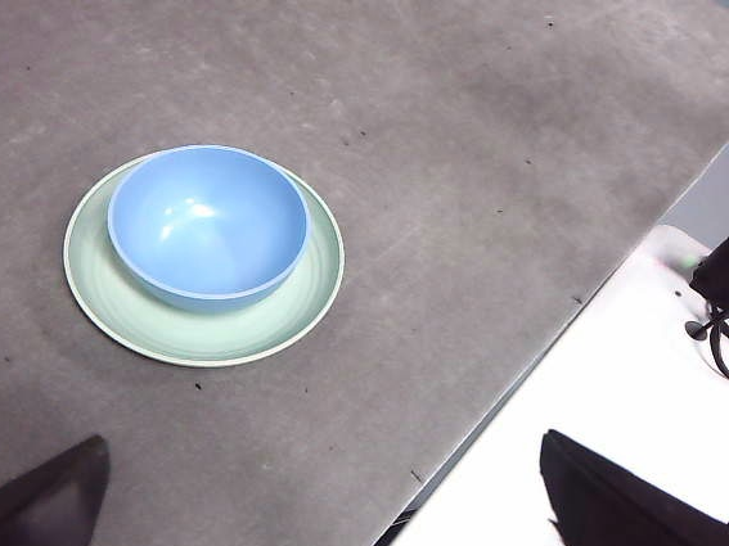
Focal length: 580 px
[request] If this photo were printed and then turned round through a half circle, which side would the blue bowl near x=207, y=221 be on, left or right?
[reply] right
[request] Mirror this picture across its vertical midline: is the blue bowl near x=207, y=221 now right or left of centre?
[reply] right
